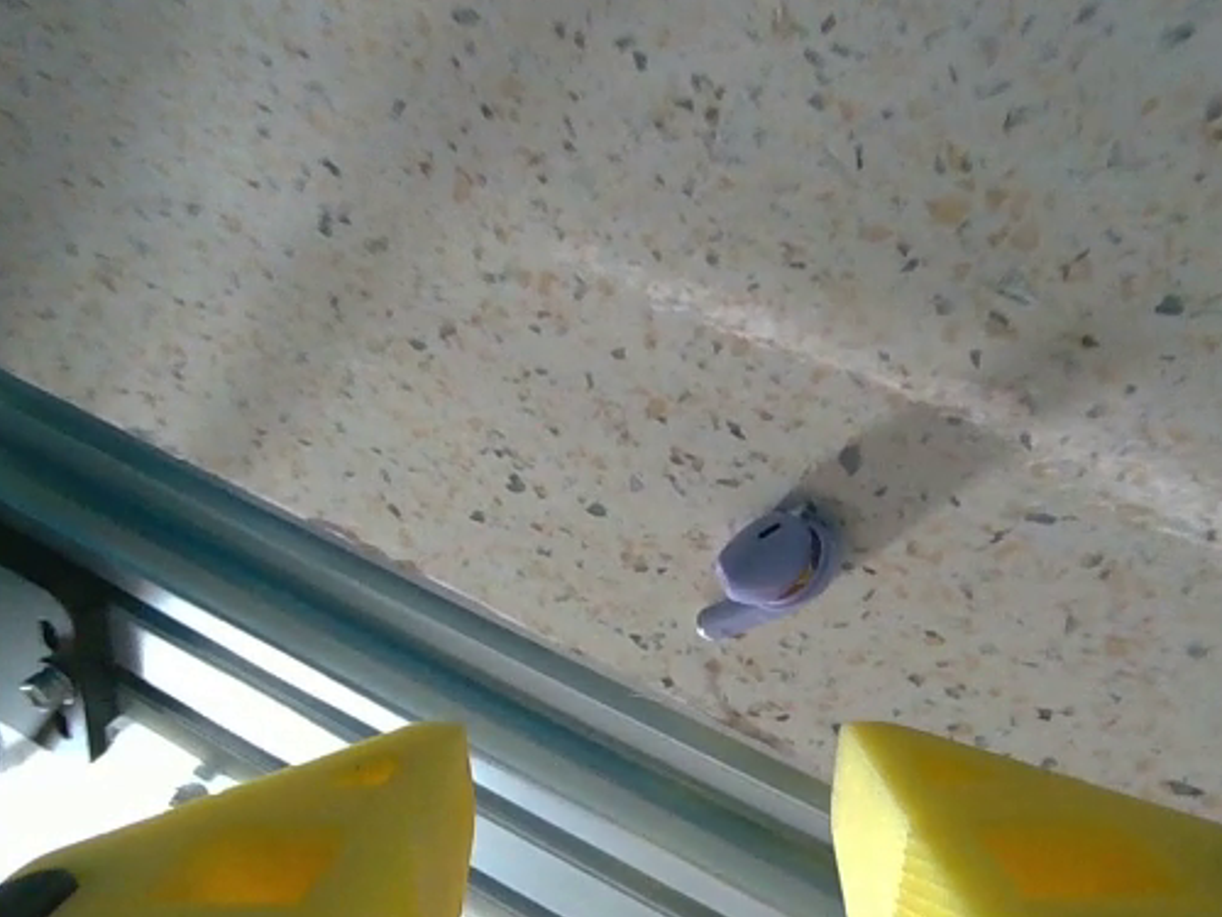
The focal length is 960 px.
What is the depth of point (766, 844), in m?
0.192
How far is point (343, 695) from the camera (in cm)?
22.6
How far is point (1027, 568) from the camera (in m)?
0.143
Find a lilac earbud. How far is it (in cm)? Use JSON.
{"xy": [775, 563], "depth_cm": 14.6}
